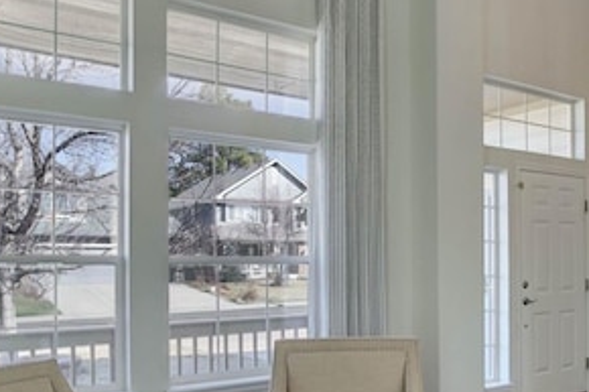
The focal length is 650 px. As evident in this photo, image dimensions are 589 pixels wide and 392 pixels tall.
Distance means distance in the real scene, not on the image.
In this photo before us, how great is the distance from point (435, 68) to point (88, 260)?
2.58 m

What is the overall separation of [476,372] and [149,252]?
2449mm

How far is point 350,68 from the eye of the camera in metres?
4.53

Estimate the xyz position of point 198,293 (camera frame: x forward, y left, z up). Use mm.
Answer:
(4114, 562, -602)

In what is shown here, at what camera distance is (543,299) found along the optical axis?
5431 mm

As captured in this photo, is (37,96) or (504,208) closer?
(37,96)

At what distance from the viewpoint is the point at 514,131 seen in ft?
18.1

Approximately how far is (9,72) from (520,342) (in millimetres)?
4075

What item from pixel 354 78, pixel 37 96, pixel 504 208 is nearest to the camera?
pixel 37 96

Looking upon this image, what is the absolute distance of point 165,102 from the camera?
4039 millimetres

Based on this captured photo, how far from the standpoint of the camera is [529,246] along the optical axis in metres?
5.39

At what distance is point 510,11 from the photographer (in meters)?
5.45

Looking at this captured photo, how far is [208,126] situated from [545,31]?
3277 millimetres

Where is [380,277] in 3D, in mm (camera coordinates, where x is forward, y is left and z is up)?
(4453, -599, -561)

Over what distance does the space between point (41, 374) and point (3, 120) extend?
1.49 meters

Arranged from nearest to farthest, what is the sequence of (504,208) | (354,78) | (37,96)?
(37,96) < (354,78) < (504,208)

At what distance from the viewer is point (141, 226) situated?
390cm

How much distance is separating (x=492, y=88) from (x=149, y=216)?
3044mm

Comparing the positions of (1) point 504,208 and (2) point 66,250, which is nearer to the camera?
(2) point 66,250

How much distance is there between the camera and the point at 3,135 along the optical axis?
3754 millimetres

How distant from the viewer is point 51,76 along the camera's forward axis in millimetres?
3862

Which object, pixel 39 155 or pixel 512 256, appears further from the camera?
pixel 512 256

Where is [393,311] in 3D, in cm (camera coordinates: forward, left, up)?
(458, -71, -83)
